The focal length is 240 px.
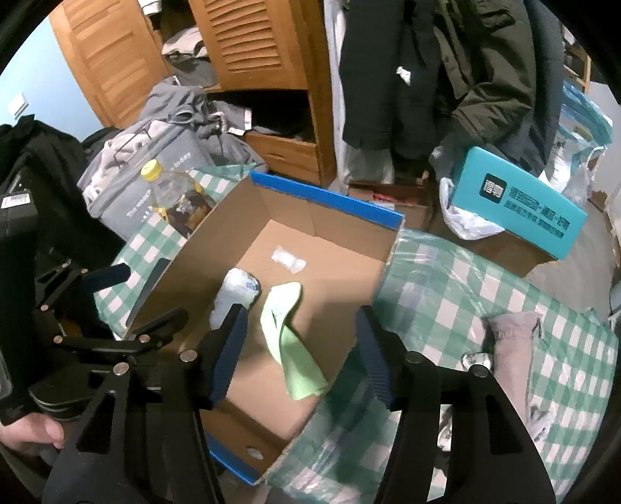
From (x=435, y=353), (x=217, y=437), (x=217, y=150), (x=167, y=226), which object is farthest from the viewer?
(x=217, y=150)

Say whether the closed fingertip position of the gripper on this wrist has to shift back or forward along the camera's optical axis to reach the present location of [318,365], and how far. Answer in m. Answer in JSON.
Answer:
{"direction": "forward", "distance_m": 0.131}

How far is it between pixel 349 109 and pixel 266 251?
37.0 centimetres

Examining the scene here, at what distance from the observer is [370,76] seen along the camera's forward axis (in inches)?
14.79

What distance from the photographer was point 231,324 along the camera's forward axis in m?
0.099

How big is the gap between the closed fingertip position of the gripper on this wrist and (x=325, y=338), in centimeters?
18.1

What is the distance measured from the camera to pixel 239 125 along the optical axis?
33.43 inches

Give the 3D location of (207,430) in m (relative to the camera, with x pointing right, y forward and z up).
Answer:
(-0.093, 0.176, -0.179)

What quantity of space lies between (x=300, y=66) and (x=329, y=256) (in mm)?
523

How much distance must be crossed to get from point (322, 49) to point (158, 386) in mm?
765

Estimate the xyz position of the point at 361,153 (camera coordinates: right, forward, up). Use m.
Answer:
(0.185, 0.667, 0.295)

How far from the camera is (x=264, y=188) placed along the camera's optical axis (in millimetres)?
337

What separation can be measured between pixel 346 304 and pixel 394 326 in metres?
0.071

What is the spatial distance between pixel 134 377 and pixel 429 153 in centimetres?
60.6

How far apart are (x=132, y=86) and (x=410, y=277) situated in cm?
123.4

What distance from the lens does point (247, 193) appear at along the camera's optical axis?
1.105ft

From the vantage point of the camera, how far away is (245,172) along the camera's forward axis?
0.603m

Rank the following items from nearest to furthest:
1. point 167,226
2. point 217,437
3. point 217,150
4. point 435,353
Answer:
point 217,437, point 435,353, point 167,226, point 217,150

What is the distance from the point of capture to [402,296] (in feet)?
0.956

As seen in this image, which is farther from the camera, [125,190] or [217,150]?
[217,150]

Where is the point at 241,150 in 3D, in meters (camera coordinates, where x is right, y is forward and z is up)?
(-0.232, 0.868, 0.395)

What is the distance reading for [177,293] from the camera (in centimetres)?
28.3

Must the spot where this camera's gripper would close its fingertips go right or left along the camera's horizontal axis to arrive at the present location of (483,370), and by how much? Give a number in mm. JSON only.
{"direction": "right", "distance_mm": 65}

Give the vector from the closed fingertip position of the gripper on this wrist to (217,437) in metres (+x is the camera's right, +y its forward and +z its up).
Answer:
(-0.083, 0.043, -0.148)

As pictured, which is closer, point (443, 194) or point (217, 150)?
point (443, 194)

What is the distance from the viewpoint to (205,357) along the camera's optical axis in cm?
7.7
